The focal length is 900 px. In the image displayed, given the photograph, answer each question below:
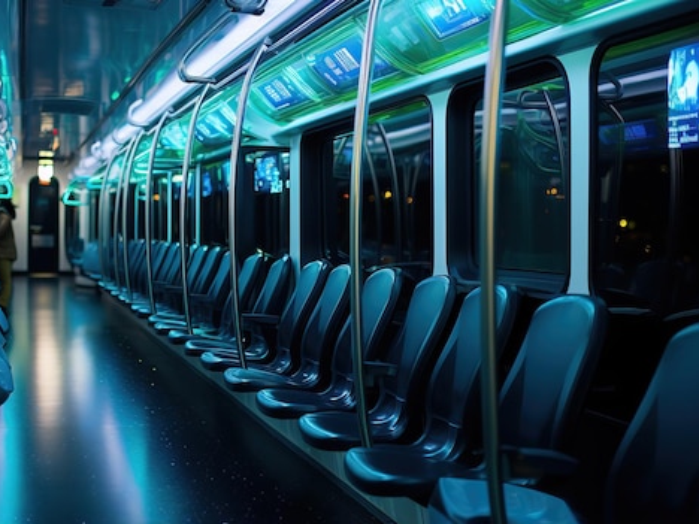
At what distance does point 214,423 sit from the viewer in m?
5.67

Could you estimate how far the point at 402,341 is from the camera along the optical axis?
13.0 feet

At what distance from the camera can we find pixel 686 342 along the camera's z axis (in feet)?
7.66

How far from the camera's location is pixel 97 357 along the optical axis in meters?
8.46

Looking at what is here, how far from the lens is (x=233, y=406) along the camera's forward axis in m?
6.23

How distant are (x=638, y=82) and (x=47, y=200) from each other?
893 inches

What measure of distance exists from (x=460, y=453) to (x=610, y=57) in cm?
176

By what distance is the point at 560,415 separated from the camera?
8.96ft

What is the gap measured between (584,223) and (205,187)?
822 cm

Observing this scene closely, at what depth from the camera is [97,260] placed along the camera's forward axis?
56.0ft

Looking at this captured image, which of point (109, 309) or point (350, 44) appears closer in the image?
point (350, 44)

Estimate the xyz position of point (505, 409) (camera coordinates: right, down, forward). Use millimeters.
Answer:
(528, 501, 3038)

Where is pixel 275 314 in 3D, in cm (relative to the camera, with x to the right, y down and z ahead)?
(-50, 35, 600)

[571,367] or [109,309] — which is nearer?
[571,367]

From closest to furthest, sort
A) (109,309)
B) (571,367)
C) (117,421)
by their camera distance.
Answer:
(571,367) → (117,421) → (109,309)

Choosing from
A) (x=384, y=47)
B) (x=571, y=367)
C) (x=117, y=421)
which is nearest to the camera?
(x=571, y=367)

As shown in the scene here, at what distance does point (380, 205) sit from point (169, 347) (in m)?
2.58

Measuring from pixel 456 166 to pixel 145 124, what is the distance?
5040mm

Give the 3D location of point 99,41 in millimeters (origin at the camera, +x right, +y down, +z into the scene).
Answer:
(-2178, -1925, 7772)

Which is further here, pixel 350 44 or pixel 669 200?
pixel 350 44

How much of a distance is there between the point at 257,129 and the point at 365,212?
1.90 meters

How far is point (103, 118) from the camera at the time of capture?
13169 mm

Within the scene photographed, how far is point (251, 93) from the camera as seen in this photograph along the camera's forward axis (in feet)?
22.0
